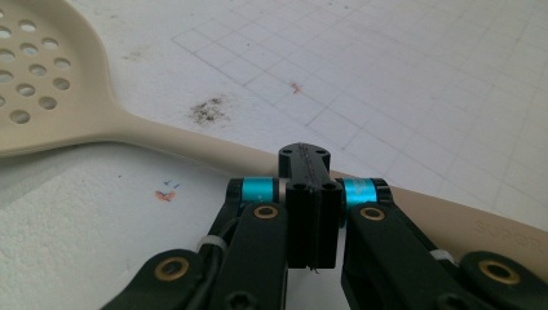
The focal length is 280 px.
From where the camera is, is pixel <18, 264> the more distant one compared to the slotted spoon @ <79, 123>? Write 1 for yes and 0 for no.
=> 0
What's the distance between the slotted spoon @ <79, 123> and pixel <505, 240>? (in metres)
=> 0.18m.
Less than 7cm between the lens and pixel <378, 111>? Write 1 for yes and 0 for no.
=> 0
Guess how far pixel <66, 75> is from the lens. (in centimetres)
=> 15cm.
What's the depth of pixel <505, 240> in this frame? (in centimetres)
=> 9cm.
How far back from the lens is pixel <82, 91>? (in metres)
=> 0.15m.
